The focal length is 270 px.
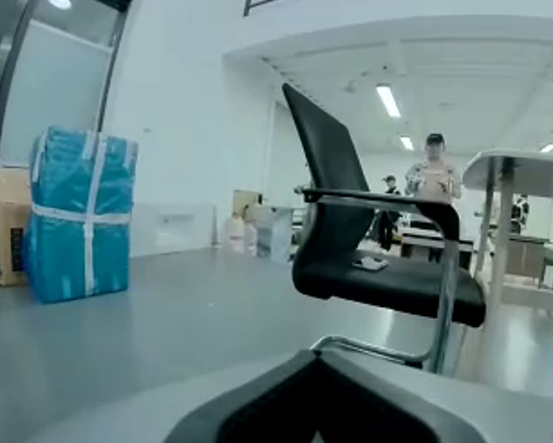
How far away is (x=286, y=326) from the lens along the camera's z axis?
51.26 inches

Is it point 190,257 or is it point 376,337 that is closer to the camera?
point 376,337

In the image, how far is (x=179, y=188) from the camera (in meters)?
2.765

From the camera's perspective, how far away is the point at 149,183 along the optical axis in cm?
248.3

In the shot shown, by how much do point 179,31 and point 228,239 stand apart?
2.232m

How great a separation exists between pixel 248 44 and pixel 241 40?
0.139 metres

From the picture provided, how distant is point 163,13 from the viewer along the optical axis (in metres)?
2.246

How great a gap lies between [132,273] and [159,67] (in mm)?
1889

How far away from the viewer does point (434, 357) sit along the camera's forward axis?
19.21 inches

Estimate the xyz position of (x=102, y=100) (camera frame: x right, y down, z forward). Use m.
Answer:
(-1.612, -1.093, 2.236)

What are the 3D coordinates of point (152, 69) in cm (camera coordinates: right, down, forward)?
(-118.1, -140.4, 232.0)

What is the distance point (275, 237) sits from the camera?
3324mm

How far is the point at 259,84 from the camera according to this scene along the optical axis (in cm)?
352.0

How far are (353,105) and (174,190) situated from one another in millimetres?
3476

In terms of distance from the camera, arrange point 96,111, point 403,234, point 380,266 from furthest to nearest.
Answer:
point 96,111 > point 403,234 > point 380,266

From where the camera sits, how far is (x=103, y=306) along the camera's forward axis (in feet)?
4.137

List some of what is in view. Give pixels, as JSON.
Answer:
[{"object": "black office chair", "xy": [373, 246]}]

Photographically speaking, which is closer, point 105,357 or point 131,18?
point 105,357
